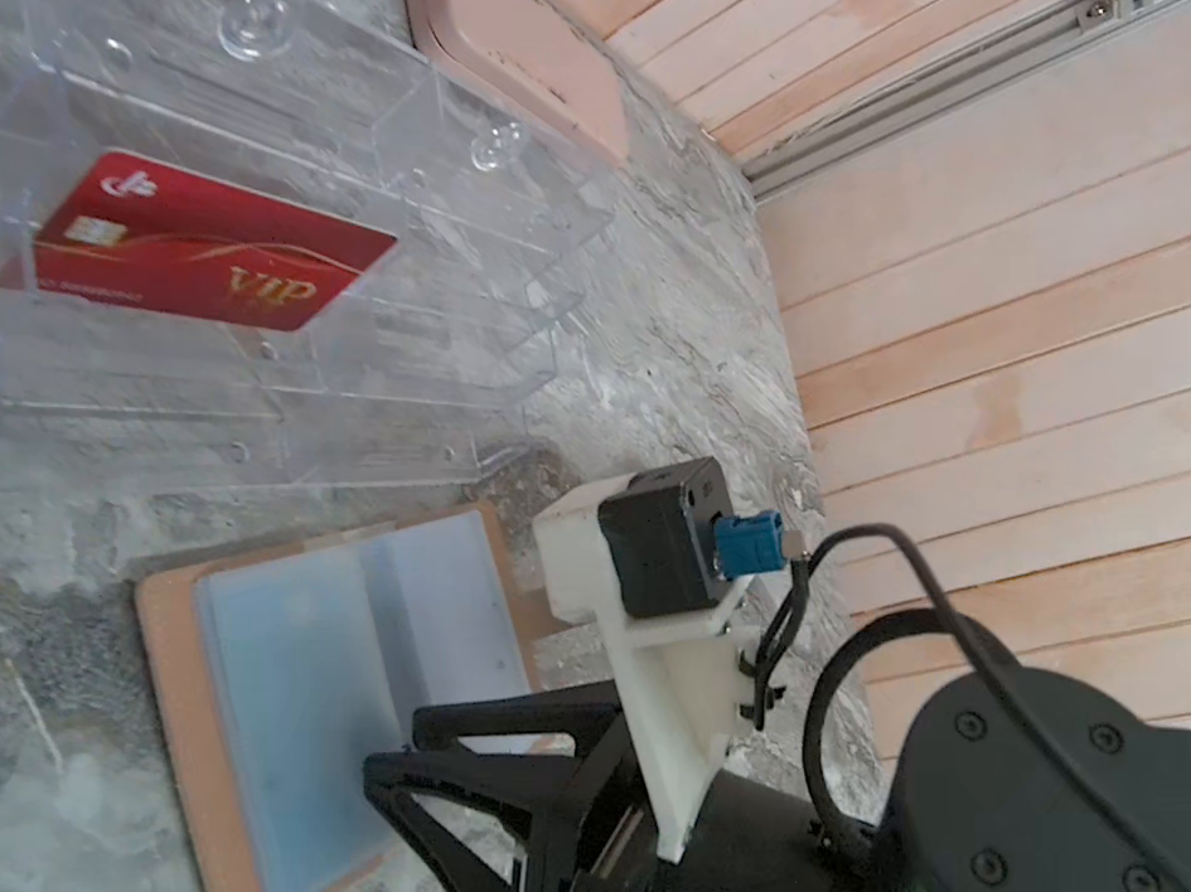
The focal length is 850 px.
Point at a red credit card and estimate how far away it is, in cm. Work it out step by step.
Position in the image: (154, 237)
Opposite edges: (53, 213), (352, 282)
Size in the image = √((352 - 53)² + (282 - 213)²) = 307 px
True size ≈ 8.3 cm
Depth = focal length × true size / size in the image = 850 × 8.3 / 307 = 23.0 cm
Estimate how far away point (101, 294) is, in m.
0.22
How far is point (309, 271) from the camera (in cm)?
25.5
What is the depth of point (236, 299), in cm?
25.0
